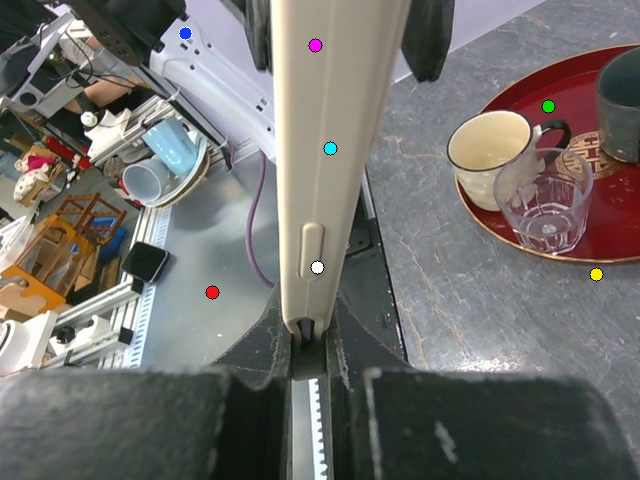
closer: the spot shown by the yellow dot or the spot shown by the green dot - the spot shown by the yellow dot
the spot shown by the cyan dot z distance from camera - 5.2 cm
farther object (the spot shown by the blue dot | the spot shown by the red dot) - the spot shown by the red dot
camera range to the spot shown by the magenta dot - 4.2 cm
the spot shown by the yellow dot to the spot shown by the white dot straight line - 41.9 cm
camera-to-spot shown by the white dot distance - 7.6 cm
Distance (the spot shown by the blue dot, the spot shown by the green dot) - 46.4 cm
